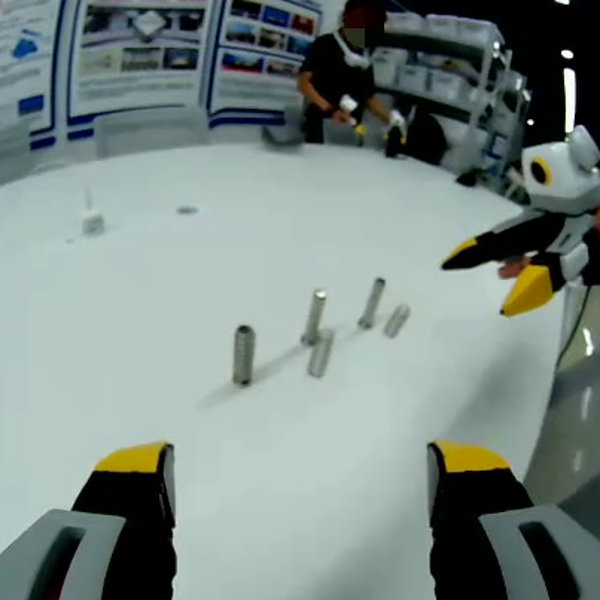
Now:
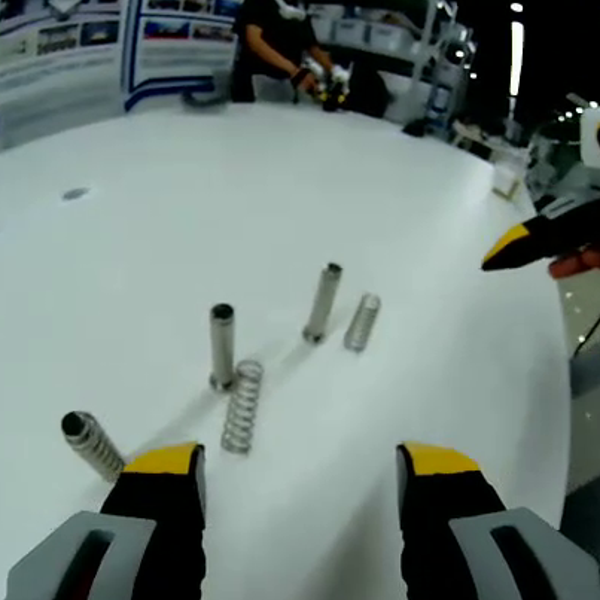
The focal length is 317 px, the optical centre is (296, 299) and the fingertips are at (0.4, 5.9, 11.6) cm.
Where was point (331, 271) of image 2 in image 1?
[378, 283]
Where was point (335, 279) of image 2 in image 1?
[381, 288]
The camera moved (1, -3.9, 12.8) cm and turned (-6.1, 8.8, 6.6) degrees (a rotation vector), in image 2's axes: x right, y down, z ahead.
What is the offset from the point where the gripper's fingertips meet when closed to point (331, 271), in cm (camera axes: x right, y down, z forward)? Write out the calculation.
In image 1: (378, 283)
Lens distortion: small
With the camera's turn undone = (378, 283) rotated by (6.1, -8.8, -6.6) degrees = (324, 243)
Shift in y = 243 - 271 = -28 px
Pixels from centre = 243 - 299 = -56 px
Depth = (focal length * move down - pixels from centre * move ahead) / shift = (317 * (-3.9) - (-56) * 12.8) / (-28) = (-1236.3 - (-716.8)) / (-28) = -519.5 / (-28) = 18.6 cm
Right of the camera = (x - centre x) * depth / focal length = (331 - 296) * 18.6 / 317 = 2.1 cm
Down from the camera = (y - centre y) * depth / focal length = (271 - 299) * 18.6 / 317 = -1.6 cm
From the fingertips = (right, down, depth) - fingertips = (2.1, -1.6, 18.6) - (0.4, 5.9, 11.6) = (1.7, -7.5, 7.0) cm
If I closed now, would that point be between the fingertips? no
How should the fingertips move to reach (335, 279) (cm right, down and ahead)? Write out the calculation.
In image 1: (381, 288)
Lens distortion: small
With the camera's turn undone = (381, 288) rotated by (6.1, -8.8, -6.6) degrees = (327, 248)
Shift in y = 248 - 279 = -31 px
Pixels from centre = 248 - 299 = -51 px
Depth = (focal length * move down - pixels from centre * move ahead) / shift = (317 * (-3.9) - (-51) * 12.8) / (-31) = (-1236.3 - (-652.8)) / (-31) = -583.5 / (-31) = 18.8 cm
Right of the camera = (x - centre x) * depth / focal length = (335 - 296) * 18.8 / 317 = 2.3 cm
Down from the camera = (y - centre y) * depth / focal length = (279 - 299) * 18.8 / 317 = -1.2 cm
From the fingertips = (right, down, depth) - fingertips = (2.3, -1.2, 18.8) - (0.4, 5.9, 11.6) = (1.9, -7.1, 7.2) cm
If I closed now, would that point be between the fingertips? no
